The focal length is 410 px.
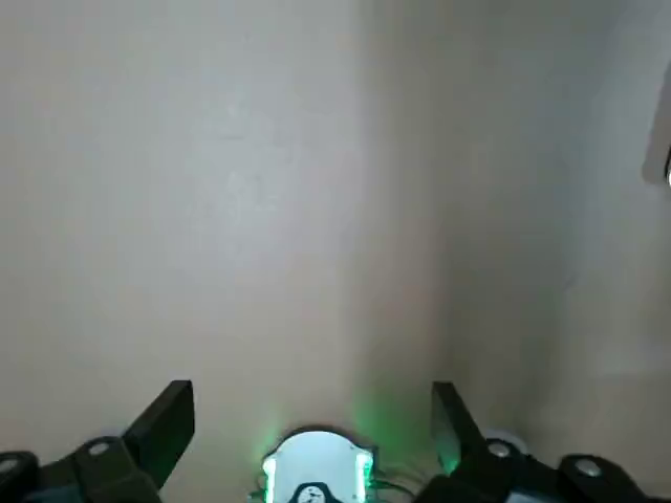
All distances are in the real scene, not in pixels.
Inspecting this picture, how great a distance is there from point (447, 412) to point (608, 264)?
545mm

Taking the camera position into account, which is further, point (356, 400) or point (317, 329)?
point (356, 400)

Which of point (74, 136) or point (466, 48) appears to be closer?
point (466, 48)

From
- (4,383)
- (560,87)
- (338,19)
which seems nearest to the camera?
(338,19)

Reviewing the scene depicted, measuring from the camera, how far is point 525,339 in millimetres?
602

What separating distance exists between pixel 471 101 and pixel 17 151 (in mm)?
526

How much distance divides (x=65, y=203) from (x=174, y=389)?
0.482 m

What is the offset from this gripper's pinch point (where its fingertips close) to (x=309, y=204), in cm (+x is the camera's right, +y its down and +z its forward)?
(-2.6, -11.6, 34.8)

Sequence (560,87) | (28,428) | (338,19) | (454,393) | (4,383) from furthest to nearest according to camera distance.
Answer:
(28,428) > (4,383) > (560,87) > (338,19) > (454,393)

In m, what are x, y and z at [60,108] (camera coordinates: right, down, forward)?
(-0.310, -0.167, 0.450)

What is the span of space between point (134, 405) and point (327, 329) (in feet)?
1.146

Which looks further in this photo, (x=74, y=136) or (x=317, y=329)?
(x=317, y=329)

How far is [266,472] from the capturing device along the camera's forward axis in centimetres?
67.2

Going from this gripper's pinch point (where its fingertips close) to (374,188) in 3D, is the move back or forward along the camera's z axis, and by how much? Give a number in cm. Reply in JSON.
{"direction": "forward", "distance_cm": 34.0}

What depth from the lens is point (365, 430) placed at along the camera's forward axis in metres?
0.686

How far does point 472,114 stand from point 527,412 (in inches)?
19.59

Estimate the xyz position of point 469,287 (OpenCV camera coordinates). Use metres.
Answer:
(0.182, 0.042, 0.561)

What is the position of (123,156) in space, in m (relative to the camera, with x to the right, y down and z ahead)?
(-0.252, -0.118, 0.475)

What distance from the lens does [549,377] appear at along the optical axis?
2.091 feet

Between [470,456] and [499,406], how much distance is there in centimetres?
64.2

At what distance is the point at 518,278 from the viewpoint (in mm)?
555

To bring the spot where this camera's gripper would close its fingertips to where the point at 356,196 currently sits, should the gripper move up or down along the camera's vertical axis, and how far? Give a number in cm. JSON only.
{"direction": "up", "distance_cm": 12.5}

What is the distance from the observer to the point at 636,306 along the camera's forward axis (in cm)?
57.8

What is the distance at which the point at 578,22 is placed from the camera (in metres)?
0.417

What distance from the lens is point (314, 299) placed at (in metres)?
0.567

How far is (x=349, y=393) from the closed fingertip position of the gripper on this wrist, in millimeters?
520

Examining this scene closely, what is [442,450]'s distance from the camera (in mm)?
121
